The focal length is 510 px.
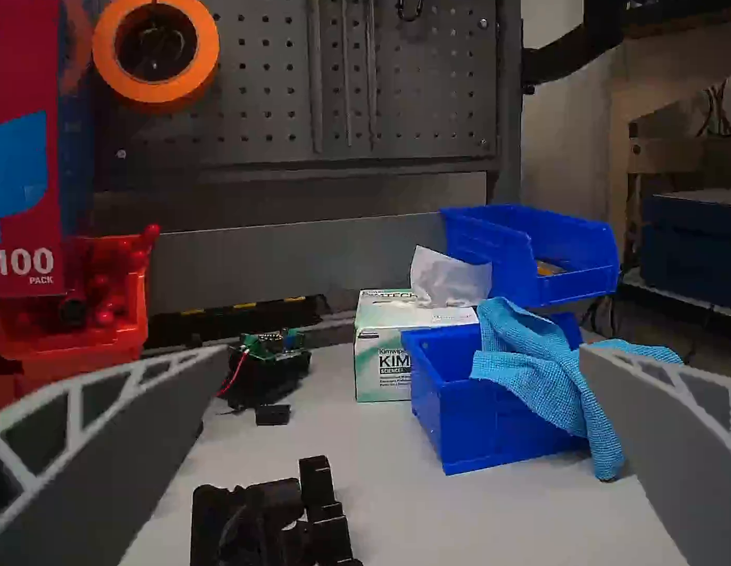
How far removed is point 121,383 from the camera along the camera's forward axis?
85mm

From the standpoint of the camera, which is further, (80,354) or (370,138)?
(370,138)

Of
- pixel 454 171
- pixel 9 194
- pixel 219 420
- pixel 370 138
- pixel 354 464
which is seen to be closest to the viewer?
pixel 9 194

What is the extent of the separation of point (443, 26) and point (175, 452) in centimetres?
59.5

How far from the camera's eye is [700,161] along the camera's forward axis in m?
0.855

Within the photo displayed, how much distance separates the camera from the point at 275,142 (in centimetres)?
54.4

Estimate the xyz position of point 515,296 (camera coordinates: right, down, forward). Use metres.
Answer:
(0.142, 0.016, 0.478)

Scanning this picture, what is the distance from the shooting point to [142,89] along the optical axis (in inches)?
17.11

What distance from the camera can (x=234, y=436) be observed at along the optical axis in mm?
442

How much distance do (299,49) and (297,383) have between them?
35.5cm

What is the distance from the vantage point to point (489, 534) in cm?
31.9

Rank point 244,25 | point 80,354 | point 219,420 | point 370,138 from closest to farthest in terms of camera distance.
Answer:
point 80,354 → point 219,420 → point 244,25 → point 370,138

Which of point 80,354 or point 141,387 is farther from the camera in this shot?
point 80,354

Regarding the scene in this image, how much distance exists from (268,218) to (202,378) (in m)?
0.488

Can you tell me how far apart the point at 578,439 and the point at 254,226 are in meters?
0.362

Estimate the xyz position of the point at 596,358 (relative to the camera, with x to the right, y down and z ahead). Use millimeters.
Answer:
(47, 16, 101)

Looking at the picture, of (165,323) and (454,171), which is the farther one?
(454,171)

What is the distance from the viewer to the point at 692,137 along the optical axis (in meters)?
0.858

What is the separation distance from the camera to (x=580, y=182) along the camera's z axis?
0.848 m

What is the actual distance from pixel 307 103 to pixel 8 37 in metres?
0.314

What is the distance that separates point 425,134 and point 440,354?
0.280 m

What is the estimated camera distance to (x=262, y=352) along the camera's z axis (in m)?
0.493

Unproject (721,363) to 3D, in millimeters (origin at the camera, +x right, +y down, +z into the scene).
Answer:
(458, 114, 606)
